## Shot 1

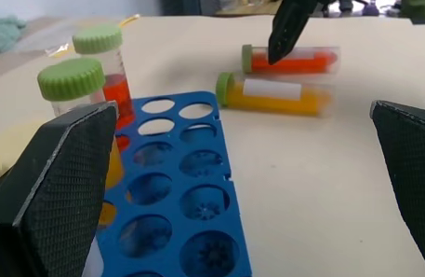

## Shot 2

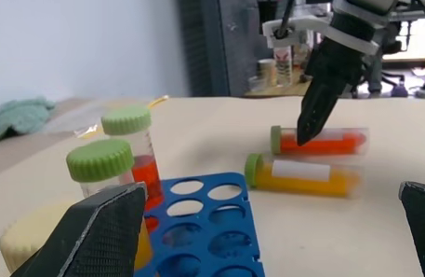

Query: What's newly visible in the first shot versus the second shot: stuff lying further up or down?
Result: down
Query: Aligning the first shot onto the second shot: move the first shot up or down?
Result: down
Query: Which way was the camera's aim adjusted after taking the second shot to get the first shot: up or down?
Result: down
